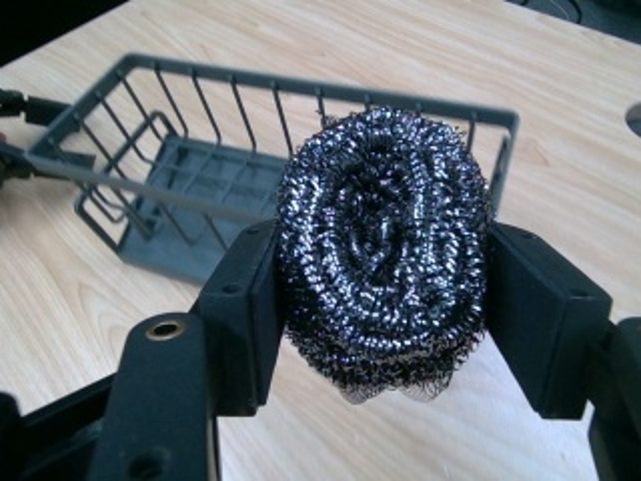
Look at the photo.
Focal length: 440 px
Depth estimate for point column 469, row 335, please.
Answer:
about 0.083 m
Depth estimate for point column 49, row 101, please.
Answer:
about 0.378 m
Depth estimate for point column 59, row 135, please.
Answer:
about 0.239 m
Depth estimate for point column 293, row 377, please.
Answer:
about 0.246 m
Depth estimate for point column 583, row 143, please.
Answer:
about 0.308 m
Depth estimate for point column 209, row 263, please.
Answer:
about 0.280 m
